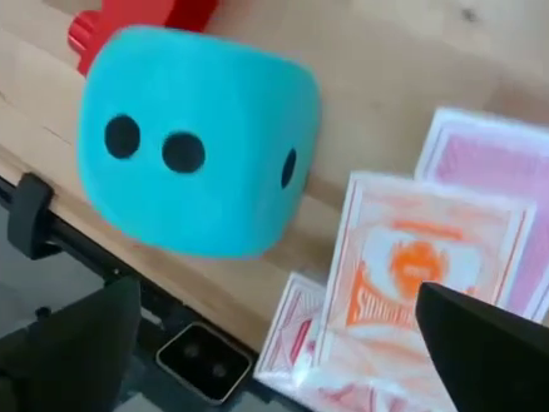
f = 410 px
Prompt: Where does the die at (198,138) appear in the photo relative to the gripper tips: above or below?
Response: above

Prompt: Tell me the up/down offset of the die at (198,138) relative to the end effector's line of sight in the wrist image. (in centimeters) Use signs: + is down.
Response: -3.6

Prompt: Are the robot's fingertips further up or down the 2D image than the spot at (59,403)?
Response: up

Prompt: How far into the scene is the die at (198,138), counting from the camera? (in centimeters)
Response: 13.8

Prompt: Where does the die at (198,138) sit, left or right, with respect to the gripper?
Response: left

